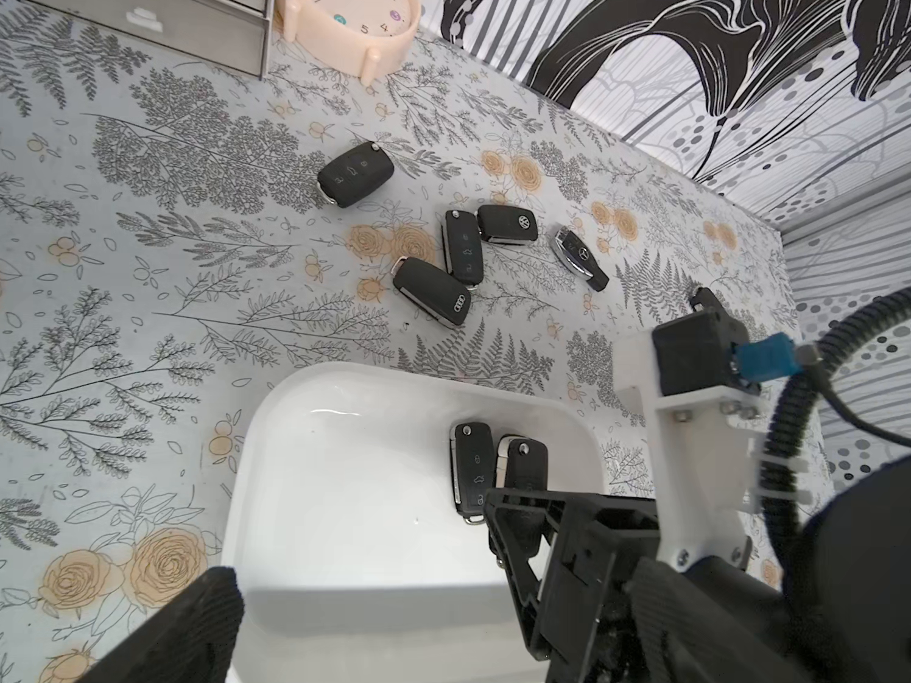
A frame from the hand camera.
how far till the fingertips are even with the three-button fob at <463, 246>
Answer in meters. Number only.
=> 0.296
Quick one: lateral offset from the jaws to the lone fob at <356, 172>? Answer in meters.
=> left 0.058
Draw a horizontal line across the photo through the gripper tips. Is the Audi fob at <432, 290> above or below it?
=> above
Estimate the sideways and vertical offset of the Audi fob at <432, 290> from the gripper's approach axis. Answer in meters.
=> right 0.003 and down 0.023
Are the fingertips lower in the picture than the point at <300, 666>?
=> no
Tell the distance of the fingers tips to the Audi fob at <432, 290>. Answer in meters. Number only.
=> 0.255
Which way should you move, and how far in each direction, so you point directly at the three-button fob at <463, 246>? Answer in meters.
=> right 0.030 and up 0.000
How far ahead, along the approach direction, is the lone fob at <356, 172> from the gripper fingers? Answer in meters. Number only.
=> 0.291
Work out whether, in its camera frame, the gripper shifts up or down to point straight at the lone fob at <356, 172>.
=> up
